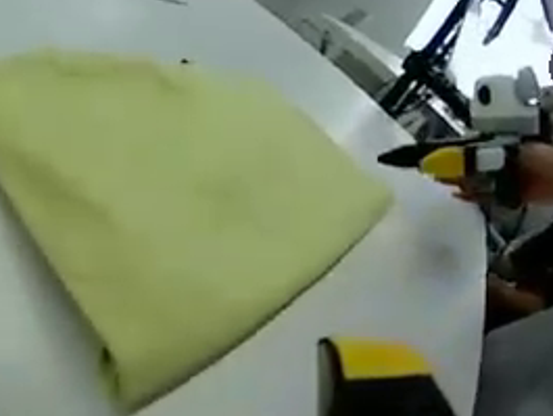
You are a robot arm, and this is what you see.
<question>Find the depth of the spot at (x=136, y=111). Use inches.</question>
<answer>10.8 in</answer>
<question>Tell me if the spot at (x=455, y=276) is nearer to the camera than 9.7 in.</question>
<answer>no</answer>
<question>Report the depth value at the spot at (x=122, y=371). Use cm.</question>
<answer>14.4 cm</answer>
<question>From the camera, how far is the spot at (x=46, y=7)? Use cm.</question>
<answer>31.3 cm</answer>
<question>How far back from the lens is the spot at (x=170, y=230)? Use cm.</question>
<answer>21.7 cm</answer>
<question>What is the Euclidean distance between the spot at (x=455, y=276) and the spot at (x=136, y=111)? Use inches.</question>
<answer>15.2 in</answer>
